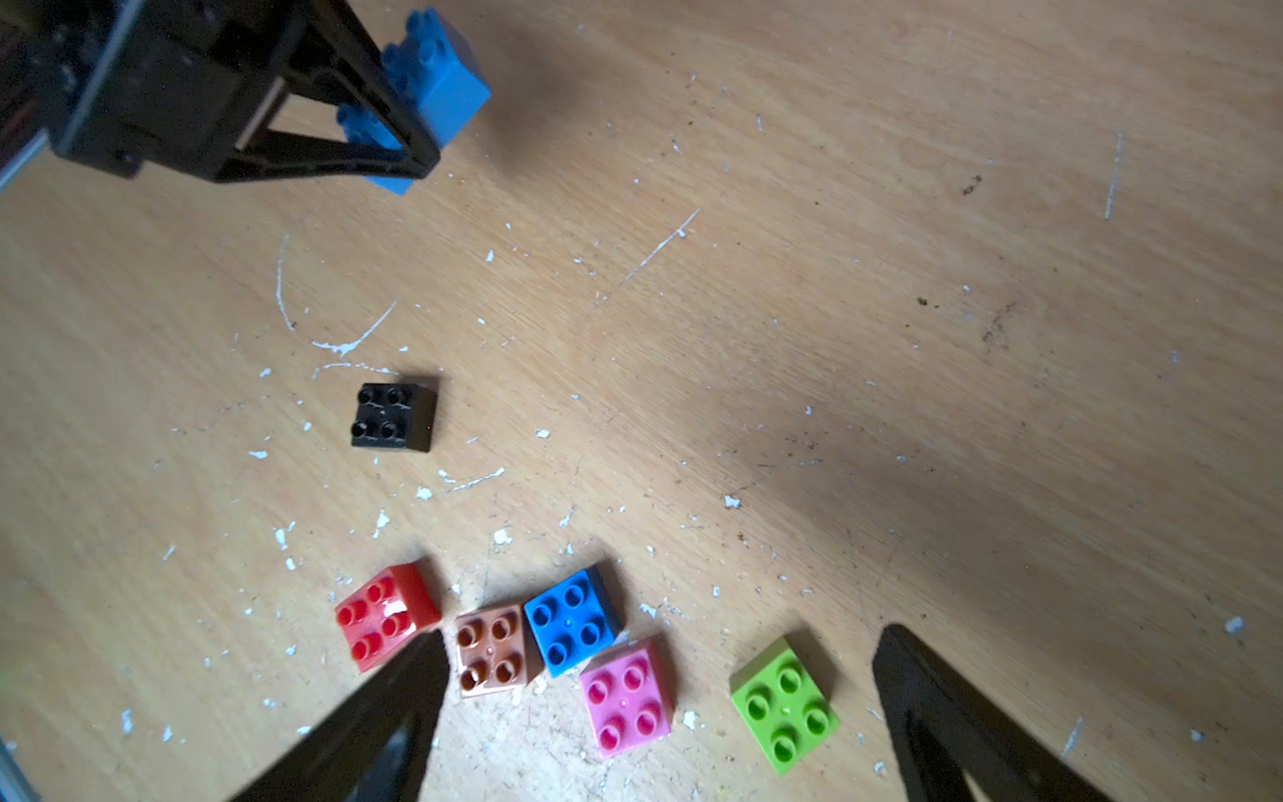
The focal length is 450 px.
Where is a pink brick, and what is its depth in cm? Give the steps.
Location: (629, 694)
Opposite edges: (588, 709), (665, 688)
Span in the image = sqrt((665 - 588)**2 + (709 - 688)**2) = 80 px
Actual span ~ 3.4 cm
Distance = focal length * actual span / span in the image = 450 * 3.4 / 80 = 19.1 cm
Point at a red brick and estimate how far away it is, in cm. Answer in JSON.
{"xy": [385, 615], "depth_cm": 20.7}
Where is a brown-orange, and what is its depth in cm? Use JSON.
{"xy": [492, 649], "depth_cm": 19.8}
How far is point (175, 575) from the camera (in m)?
0.245
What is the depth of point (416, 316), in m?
0.264
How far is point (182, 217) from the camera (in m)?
0.302
